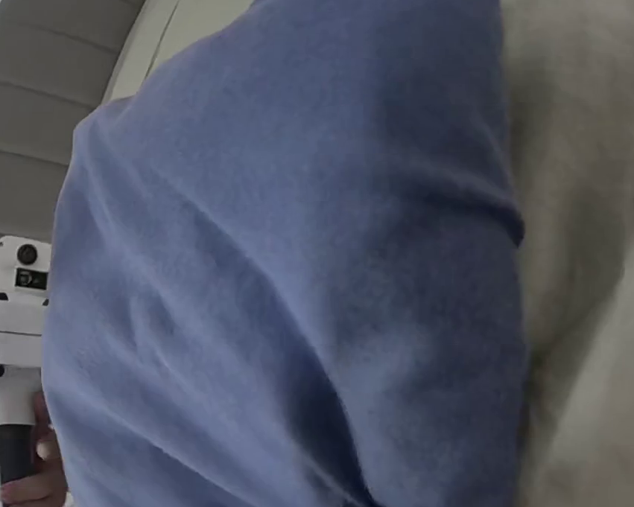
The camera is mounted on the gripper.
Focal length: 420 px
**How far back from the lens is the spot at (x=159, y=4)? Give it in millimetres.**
Estimated at 571 millimetres.

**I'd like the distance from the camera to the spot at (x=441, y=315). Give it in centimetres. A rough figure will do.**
The camera is 8 centimetres from the spot at (x=441, y=315).

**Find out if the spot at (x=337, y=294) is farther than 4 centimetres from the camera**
yes

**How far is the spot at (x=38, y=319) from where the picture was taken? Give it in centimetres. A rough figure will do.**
Roughly 26 centimetres from the viewpoint.

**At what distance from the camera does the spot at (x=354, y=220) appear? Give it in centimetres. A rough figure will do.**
Close to 9 centimetres.

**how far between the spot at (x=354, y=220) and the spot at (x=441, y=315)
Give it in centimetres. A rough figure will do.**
About 3 centimetres, straight-line.

